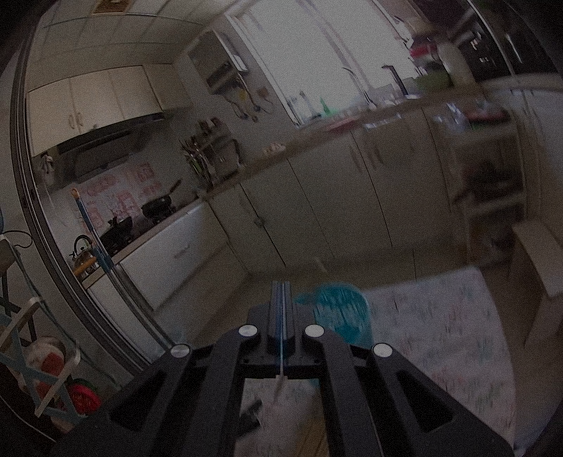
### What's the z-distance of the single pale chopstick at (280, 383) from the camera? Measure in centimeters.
33.5 cm.

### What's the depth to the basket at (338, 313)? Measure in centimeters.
29.4 cm.

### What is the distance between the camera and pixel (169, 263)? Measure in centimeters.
113.7 cm.

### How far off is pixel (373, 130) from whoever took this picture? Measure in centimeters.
72.2 cm.

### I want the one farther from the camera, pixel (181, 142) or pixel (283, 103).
Pixel (181, 142).

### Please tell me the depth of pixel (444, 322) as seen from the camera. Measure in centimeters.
26.9 cm.

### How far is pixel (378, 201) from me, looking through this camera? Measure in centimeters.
100.0 cm.

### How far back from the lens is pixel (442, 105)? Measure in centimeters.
60.9 cm.

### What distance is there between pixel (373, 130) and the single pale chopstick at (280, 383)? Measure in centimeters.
87.0 cm.

